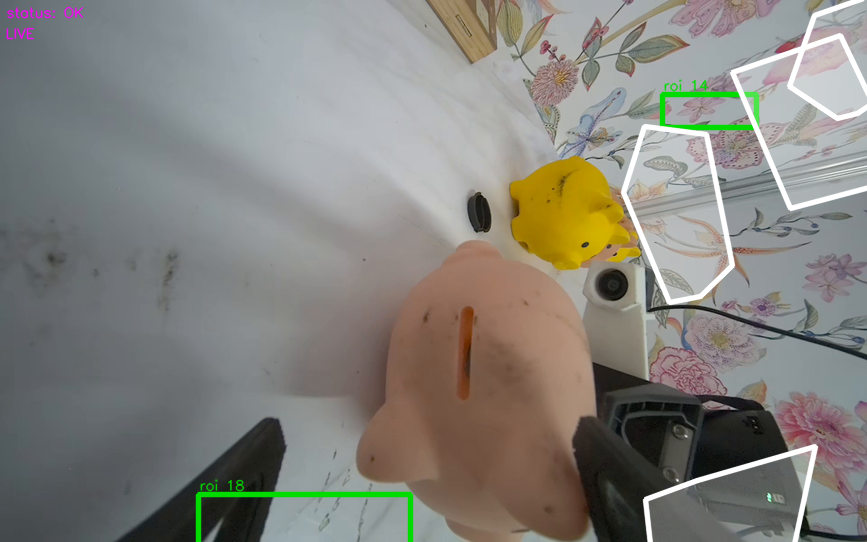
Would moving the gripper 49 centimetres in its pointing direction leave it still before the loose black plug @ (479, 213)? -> no
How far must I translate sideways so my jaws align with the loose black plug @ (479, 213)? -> 4.6 centimetres to the right
